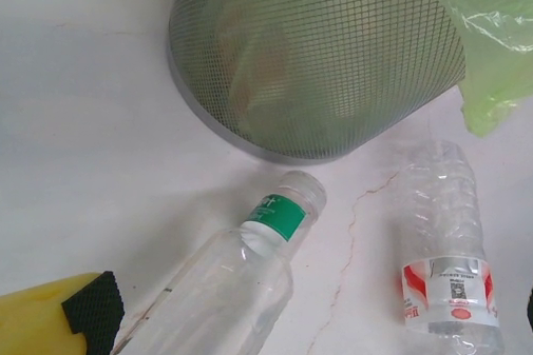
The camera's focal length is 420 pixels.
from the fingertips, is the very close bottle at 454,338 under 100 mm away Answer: no
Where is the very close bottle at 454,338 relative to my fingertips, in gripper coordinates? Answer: right 94 mm / down 176 mm / forward 128 mm
